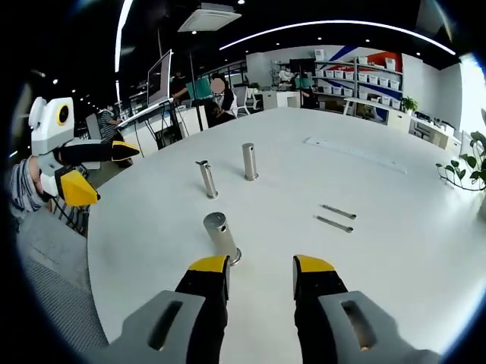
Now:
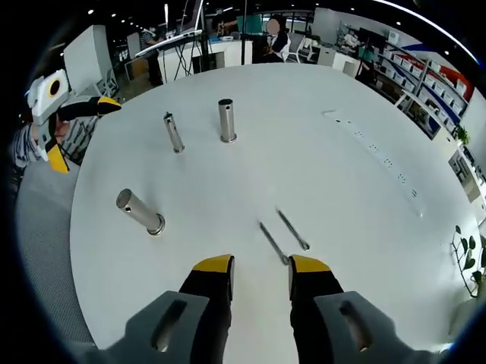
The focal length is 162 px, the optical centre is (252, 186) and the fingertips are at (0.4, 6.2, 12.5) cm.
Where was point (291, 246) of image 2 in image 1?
[346, 220]
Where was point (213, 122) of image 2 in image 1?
[231, 168]
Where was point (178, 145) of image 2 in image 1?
[212, 191]
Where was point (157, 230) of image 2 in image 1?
[234, 261]
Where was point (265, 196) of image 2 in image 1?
[307, 201]
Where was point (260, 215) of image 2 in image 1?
[313, 212]
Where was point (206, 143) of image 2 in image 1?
[236, 184]
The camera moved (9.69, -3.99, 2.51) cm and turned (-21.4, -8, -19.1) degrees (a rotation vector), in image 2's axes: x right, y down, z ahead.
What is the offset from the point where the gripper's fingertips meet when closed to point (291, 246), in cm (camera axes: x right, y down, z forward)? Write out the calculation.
In image 1: (346, 220)
Lens distortion: too large to triangulate
Estimated depth ≈ 15.3 cm
Right of the camera ≈ 4.0 cm
Down from the camera ≈ 6.1 cm
Offset = (right, down, depth) − fingertips = (4.0, 6.1, 15.3) − (0.4, 6.2, 12.5) = (3.6, -0.1, 2.8) cm
Between the fingers? no
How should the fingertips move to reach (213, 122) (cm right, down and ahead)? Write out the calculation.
In image 1: (231, 168)
Lens distortion: small
Without the rotation = (231, 168) rotated by (21.4, 8, 19.1) degrees = (271, 99)
Parallax in x = 271 − 213 = 58 px
Pixels from centre = 271 − 252 = 19 px
Depth = (focal length × move right − pixels from centre × move ahead) ÷ parallax = (162 × 9.69 − 19 × 2.51) ÷ 58 = (1569.78 − 47.69) ÷ 58 = 1522.09 ÷ 58 = 26.2 cm
Right of the camera ≈ -7.0 cm
Down from the camera ≈ -11.2 cm
Offset = (right, down, depth) − fingertips = (-7.0, -11.2, 26.2) − (0.4, 6.2, 12.5) = (-7.4, -17.4, 13.7) cm
Between the fingers? no
